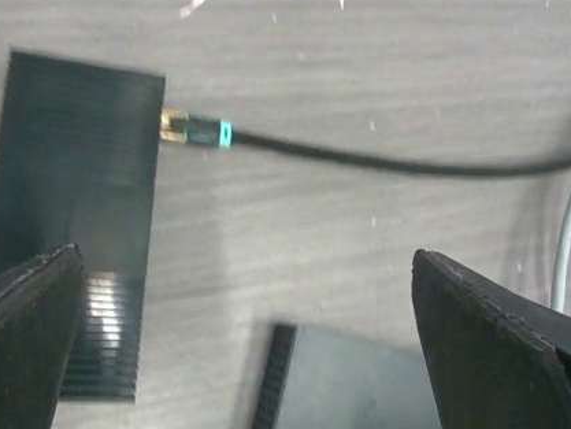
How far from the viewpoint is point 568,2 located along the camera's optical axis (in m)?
0.39

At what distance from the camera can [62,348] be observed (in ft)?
0.44

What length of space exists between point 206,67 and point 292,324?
132mm

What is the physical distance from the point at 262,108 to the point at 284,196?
0.05 metres

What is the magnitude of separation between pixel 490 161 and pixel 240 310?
0.17m

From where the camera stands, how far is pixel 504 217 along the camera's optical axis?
1.150 ft

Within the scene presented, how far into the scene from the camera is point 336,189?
311mm

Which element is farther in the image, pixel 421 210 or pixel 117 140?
pixel 421 210

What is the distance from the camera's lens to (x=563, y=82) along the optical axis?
38.1 cm

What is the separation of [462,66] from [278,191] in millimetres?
142

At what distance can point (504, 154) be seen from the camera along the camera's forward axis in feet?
1.17

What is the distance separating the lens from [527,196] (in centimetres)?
35.9

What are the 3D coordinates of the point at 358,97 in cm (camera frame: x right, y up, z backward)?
(3.9, 6.4, -32.3)

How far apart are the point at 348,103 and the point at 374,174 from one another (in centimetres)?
4.1

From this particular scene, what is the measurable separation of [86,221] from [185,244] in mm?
54

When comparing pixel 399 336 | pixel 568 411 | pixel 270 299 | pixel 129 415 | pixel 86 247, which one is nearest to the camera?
pixel 568 411

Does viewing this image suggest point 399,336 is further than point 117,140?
Yes

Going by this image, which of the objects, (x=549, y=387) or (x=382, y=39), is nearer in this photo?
(x=549, y=387)

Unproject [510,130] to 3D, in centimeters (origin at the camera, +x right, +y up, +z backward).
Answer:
(13.4, 5.0, -36.0)

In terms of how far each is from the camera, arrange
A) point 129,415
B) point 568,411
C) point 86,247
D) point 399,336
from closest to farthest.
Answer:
point 568,411
point 86,247
point 129,415
point 399,336

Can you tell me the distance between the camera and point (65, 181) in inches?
9.31

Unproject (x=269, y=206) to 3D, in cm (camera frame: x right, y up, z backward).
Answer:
(-0.9, 0.4, -29.6)

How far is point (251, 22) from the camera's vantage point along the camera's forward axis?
30.4 cm
